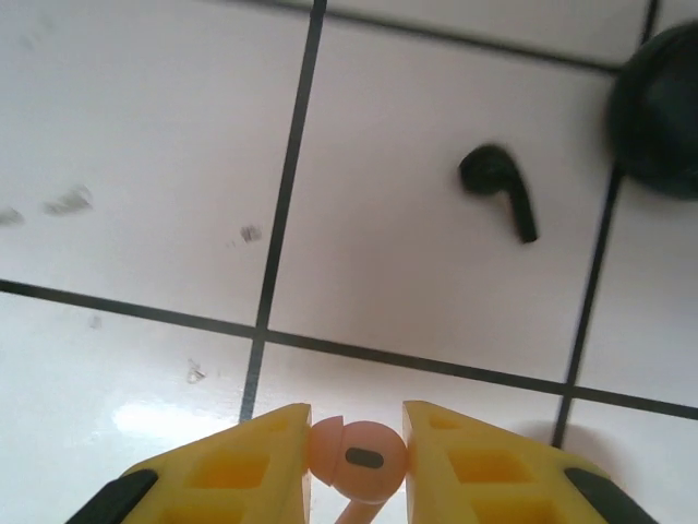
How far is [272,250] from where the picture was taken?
0.133 m

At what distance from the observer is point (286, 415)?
0.271 ft

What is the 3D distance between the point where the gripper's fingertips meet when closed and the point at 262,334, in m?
0.052

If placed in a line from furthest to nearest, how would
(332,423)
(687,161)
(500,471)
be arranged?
(687,161), (332,423), (500,471)

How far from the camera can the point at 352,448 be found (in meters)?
0.089

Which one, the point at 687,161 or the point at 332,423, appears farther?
the point at 687,161

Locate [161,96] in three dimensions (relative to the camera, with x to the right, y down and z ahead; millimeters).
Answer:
(-57, -52, 130)

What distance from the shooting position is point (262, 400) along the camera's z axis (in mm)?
136

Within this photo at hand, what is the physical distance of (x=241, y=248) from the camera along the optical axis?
0.133 meters

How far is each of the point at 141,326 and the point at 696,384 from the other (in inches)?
6.97

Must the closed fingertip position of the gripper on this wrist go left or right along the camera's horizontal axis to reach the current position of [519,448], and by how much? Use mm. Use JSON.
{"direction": "right", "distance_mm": 25}

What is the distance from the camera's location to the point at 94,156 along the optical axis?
131 mm

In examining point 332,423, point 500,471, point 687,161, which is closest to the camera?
point 500,471

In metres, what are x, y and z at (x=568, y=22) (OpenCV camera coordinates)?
(0.067, -0.074, 0.129)

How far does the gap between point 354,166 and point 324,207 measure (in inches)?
0.62

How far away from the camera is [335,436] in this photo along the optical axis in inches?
3.54

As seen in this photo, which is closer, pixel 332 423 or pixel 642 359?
pixel 332 423

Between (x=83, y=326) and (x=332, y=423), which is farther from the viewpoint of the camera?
(x=83, y=326)

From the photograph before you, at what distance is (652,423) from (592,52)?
118 millimetres

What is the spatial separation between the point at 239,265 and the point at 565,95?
11.3cm

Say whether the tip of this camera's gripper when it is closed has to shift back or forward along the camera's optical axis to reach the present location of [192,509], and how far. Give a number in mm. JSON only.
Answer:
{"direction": "back", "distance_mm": 36}

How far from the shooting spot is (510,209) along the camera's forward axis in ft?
0.422

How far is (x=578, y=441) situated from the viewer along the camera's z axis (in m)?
0.137

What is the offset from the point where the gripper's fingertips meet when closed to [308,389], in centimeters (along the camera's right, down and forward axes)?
(-1.5, 0.4, 4.3)

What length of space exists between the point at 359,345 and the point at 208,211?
0.204 feet

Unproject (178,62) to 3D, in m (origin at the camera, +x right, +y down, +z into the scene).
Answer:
(-0.052, -0.062, 0.129)

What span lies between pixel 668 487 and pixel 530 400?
2.13 inches
